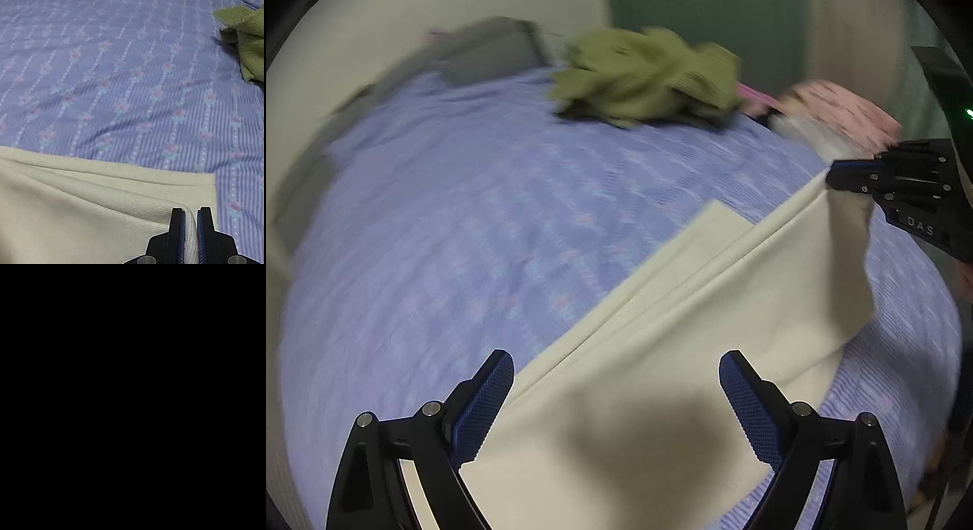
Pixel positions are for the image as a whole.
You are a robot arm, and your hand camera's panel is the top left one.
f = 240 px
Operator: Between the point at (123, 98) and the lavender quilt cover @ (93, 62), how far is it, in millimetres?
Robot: 130 millimetres
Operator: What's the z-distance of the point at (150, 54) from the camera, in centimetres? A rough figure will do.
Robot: 53 centimetres
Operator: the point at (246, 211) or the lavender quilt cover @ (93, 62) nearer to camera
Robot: the point at (246, 211)
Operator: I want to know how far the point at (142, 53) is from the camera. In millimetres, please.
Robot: 528 millimetres
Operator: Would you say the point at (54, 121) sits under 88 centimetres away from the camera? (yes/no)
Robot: yes
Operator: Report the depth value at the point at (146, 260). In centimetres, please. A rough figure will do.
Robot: 7 centimetres
